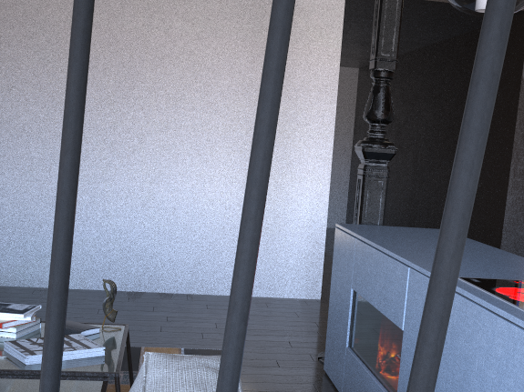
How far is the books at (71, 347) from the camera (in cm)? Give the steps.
Edges: (7, 354), (102, 345)
Real span ≈ 35.9 cm
Apparent span = √((102 - 7)² + (354 - 345)²) = 95 px
Focal length ≈ 810 px
Depth = focal length · real span / apparent span = 810 · 35.9 / 95 = 306.1 cm
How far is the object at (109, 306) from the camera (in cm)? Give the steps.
Edges: (104, 279), (104, 327)
Real span ≈ 20.6 cm
Apparent span = 327 - 279 = 48 px
Depth = focal length · real span / apparent span = 810 · 20.6 / 48 = 347.6 cm
